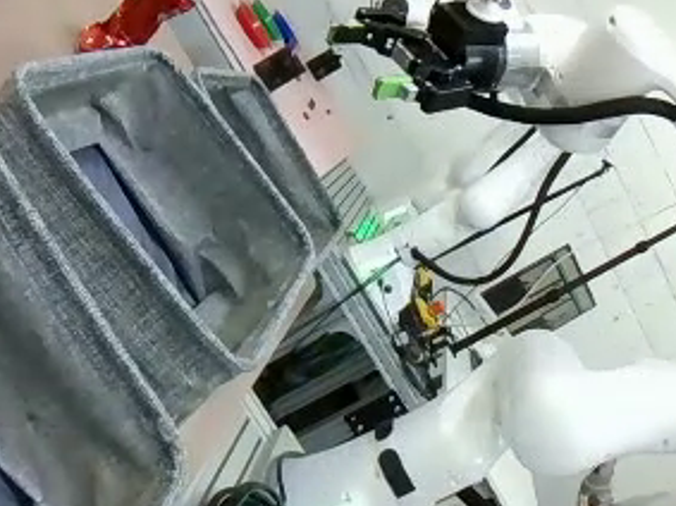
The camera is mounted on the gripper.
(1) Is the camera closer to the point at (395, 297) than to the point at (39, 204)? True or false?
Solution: False.
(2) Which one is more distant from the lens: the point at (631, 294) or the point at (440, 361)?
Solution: point at (631, 294)
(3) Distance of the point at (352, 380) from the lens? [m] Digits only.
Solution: 2.50
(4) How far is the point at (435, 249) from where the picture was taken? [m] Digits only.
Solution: 2.06
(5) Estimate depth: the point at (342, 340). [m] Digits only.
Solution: 2.46
